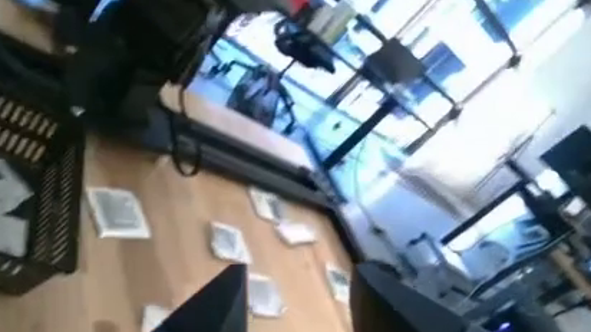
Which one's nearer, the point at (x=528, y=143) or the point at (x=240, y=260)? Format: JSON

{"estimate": "point at (x=240, y=260)"}

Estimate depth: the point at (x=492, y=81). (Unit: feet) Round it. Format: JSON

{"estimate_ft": 14}

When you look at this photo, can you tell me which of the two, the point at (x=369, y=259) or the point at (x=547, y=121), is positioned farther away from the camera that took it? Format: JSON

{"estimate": "point at (x=547, y=121)"}

